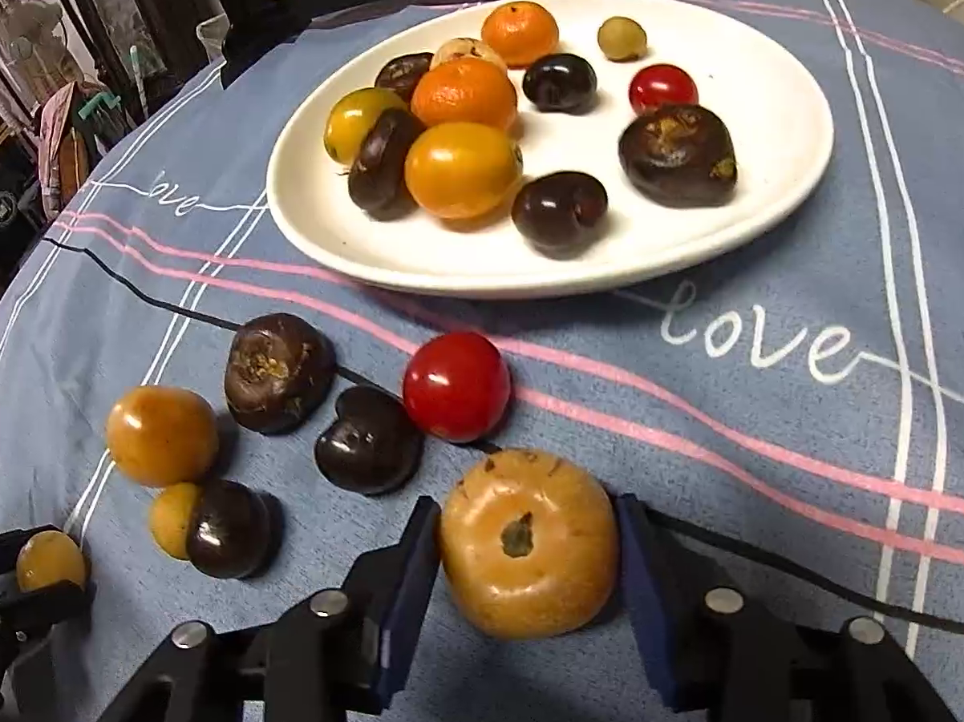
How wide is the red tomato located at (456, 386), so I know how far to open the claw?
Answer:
Close to 0.030 m.
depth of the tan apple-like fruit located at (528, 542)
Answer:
Its depth is about 0.103 m.
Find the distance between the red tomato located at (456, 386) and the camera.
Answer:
Approximately 0.131 m.
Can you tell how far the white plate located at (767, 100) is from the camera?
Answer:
About 0.183 m.
